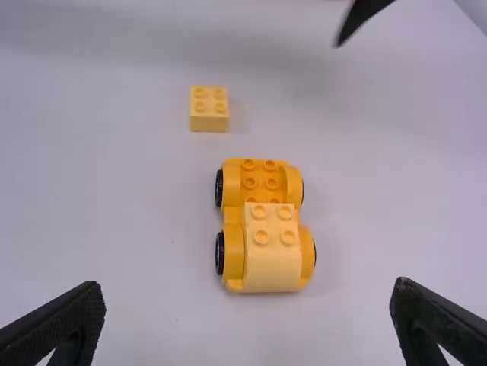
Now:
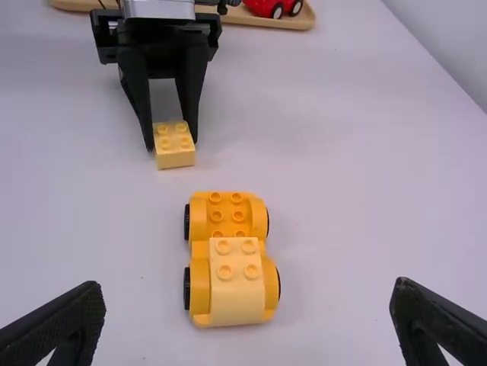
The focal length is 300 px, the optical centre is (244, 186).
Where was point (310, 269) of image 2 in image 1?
[344, 242]
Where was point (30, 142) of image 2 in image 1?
[61, 105]
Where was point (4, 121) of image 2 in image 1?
[36, 84]
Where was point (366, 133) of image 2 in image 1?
[403, 106]
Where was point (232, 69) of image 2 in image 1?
[262, 37]
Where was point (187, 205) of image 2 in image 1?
[220, 170]
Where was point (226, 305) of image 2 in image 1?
[261, 270]
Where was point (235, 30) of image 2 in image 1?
out of view
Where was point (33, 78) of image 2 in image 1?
[63, 42]
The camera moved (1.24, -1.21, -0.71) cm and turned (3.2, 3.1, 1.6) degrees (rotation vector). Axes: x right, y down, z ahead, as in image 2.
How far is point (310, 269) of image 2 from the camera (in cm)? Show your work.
In image 1: (344, 242)
Lens distortion: small
With the camera's turn undone = (344, 242) rotated by (-3.2, -3.1, -1.6) degrees = (329, 256)
Disparity in x = 329 - 310 = 19 px
Pixels from centre = 329 - 244 = 85 px
Depth = (focal length * move right - pixels from centre * move ahead) / disparity = (300 * 1.24 - 85 * (-0.71)) / 19 = (372 - (-60.35)) / 19 = 432.35 / 19 = 22.8 cm
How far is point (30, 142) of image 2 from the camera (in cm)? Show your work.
In image 1: (61, 105)
Lens distortion: small
With the camera's turn undone = (61, 105) rotated by (-3.2, -3.1, -1.6) degrees = (39, 126)
Disparity in y = 126 - 142 = -16 px
Pixels from centre = 126 - 186 = -60 px
Depth = (focal length * move down - pixels from centre * move ahead) / disparity = (300 * (-1.21) - (-60) * (-0.71)) / (-16) = (-363 - 42.6) / (-16) = -405.6 / (-16) = 25.4 cm
